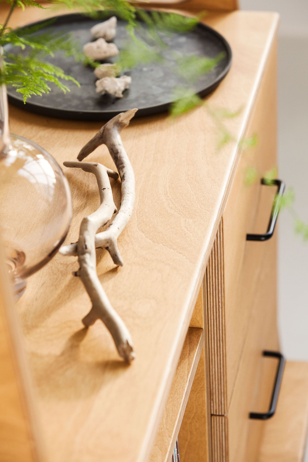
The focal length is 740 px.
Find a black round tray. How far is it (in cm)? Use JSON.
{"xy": [142, 77], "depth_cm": 102.0}
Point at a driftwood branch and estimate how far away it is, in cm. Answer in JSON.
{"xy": [90, 261], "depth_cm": 71.9}
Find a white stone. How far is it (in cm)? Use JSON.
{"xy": [100, 49], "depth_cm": 104.0}
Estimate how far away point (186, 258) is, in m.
0.758
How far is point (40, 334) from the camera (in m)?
0.703
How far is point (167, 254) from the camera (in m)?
0.764
